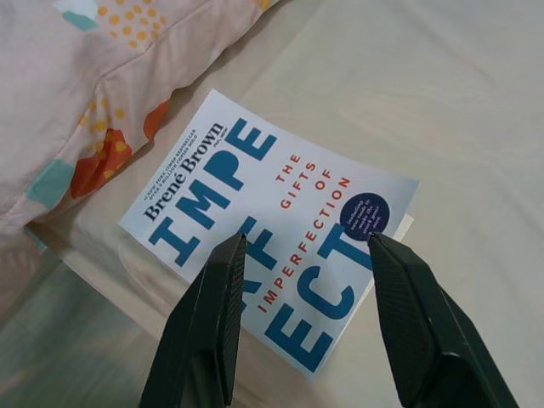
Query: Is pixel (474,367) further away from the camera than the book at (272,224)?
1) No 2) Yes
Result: 1
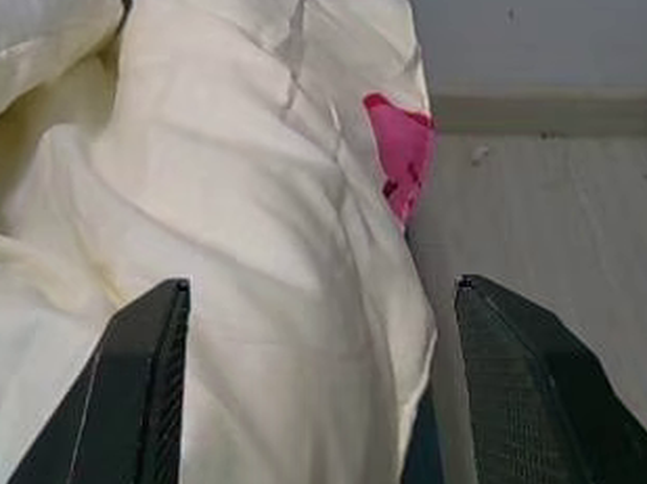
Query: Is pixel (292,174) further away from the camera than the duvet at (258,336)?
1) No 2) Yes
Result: 2
